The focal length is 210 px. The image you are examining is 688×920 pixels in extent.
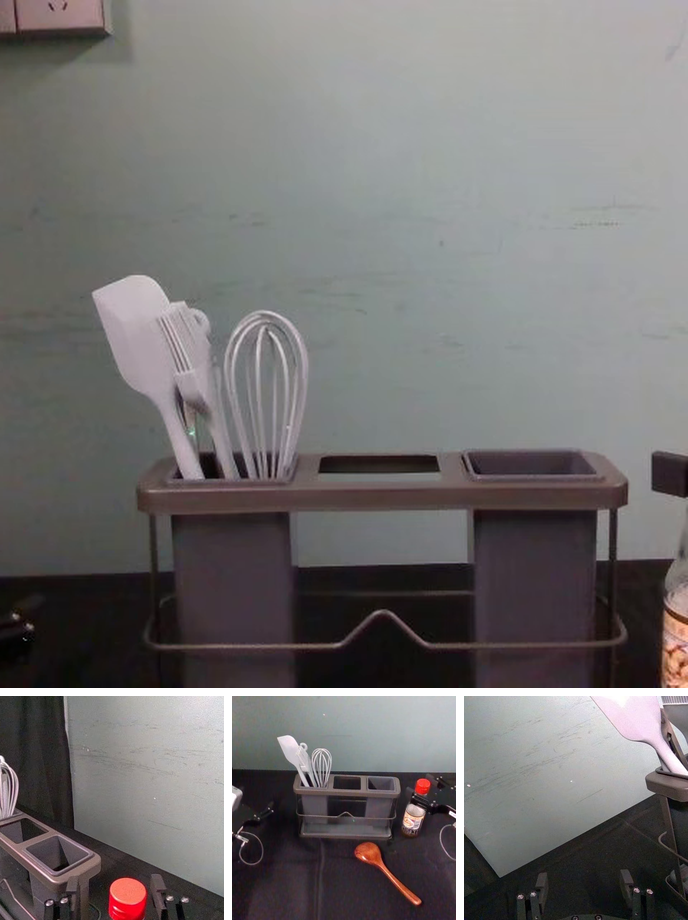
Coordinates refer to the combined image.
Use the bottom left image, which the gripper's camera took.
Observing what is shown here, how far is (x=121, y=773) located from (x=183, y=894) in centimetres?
53.0

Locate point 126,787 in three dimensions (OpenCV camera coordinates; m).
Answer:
(0.055, -0.081, 0.835)

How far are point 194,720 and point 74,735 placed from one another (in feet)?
1.665

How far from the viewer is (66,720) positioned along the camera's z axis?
2.974 ft

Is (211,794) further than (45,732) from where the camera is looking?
No

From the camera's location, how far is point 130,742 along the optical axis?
766mm

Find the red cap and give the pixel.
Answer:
(128, 900)

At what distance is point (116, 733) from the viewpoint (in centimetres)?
78.7

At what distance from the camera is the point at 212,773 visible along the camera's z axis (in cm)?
63.6

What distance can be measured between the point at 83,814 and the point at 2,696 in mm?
591

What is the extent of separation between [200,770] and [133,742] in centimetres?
24.9

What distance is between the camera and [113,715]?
2.534 feet

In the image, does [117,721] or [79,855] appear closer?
[79,855]

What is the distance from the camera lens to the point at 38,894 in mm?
239

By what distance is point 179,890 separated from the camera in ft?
1.347

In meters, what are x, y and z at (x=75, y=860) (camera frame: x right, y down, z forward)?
(-0.043, 0.061, 0.246)

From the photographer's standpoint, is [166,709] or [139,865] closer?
[139,865]

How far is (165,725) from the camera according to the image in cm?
67.3
